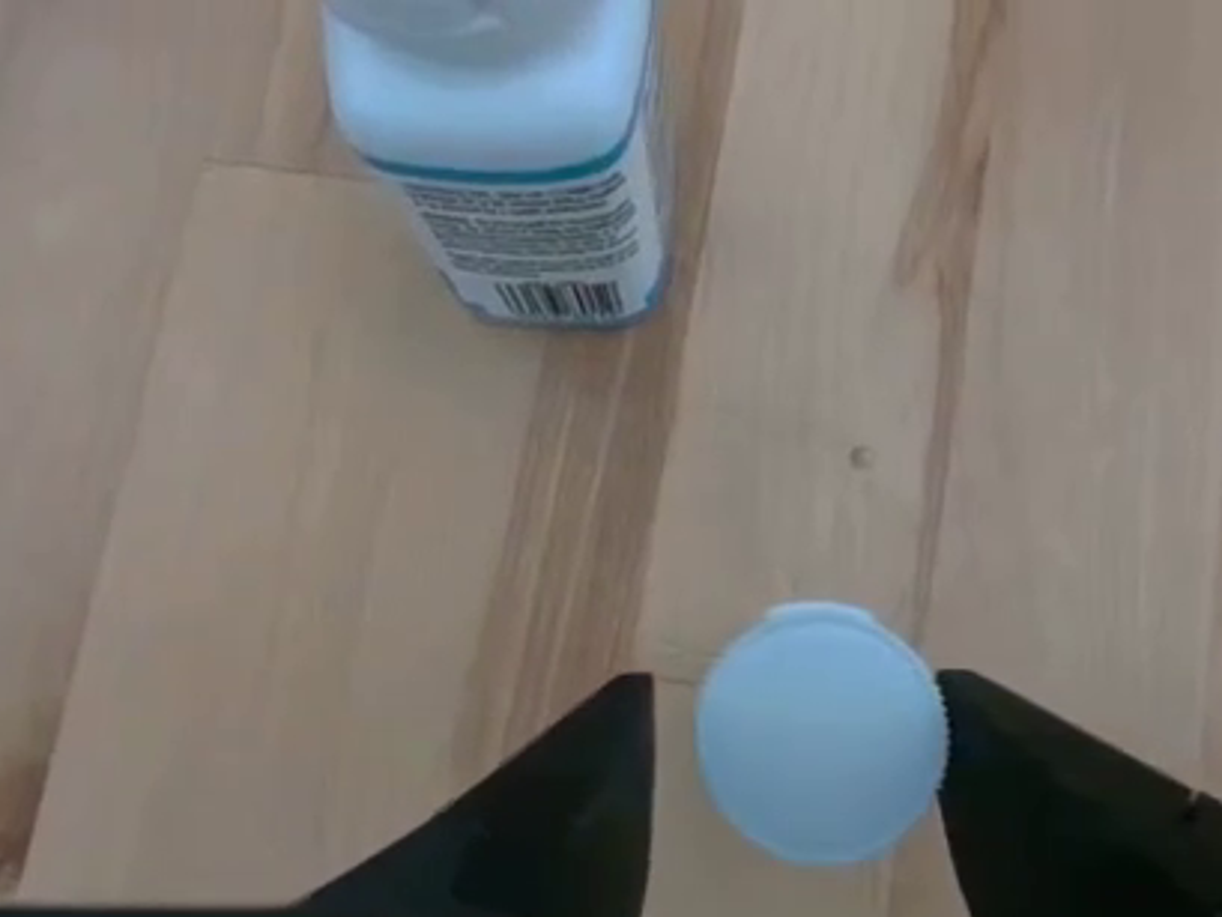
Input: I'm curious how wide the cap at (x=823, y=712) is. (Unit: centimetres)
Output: 2.5 cm
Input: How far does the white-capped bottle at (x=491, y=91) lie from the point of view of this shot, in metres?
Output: 0.107 m
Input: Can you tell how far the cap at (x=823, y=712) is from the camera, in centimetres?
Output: 9.7 cm
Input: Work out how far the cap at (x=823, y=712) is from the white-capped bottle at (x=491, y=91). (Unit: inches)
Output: 3.0 in
